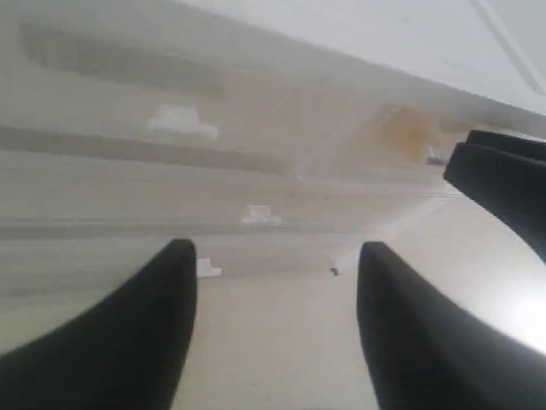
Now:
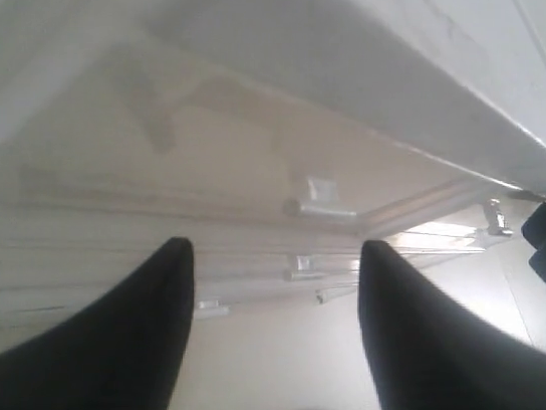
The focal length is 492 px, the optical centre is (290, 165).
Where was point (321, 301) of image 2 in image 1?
[336, 273]
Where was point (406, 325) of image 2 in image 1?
on the gripper
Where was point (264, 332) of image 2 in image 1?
[276, 299]
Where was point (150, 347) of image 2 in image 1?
on the gripper
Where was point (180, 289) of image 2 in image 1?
on the gripper
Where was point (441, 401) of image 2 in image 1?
on the gripper
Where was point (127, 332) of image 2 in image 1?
on the gripper
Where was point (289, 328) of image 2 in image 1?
[302, 296]
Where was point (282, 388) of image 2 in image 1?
[297, 346]
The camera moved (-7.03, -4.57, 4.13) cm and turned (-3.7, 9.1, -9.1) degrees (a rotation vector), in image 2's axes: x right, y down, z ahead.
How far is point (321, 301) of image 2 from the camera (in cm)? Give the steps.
Same point in image 1: (336, 273)
Lens distortion: small
Corrected for the turn = (336, 273) rotated by (3.7, -9.1, 9.1) degrees = (243, 240)
Shift in x = 243 - 321 = -78 px
Pixels from centre = 243 - 290 = -47 px
Depth = (focal length · move right - pixels from centre · move ahead) / shift = (492 · (-7.03) - (-47) · 4.13) / (-78) = (-3458.76 - (-194.11)) / (-78) = -3264.65 / (-78) = 41.9 cm
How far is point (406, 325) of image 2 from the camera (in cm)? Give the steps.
Same point in image 1: it moves with the camera, so can't triangulate
Estimated depth ≈ 8.9 cm
